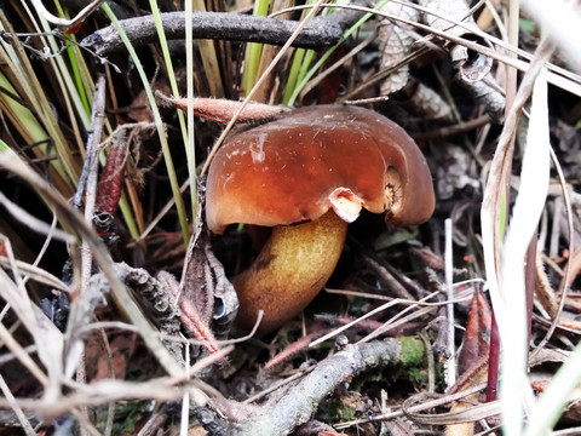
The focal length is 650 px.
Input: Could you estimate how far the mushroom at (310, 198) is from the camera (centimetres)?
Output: I'd say 19 centimetres.
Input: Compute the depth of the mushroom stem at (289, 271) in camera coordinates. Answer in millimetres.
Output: Maybe 222 millimetres.
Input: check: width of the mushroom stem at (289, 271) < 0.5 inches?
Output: Nope
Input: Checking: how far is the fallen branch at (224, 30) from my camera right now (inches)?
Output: Depth: 8 inches.
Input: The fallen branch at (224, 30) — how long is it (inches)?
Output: Probably 3 inches.
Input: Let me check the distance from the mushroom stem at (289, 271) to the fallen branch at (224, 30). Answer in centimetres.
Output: It comes to 8 centimetres.
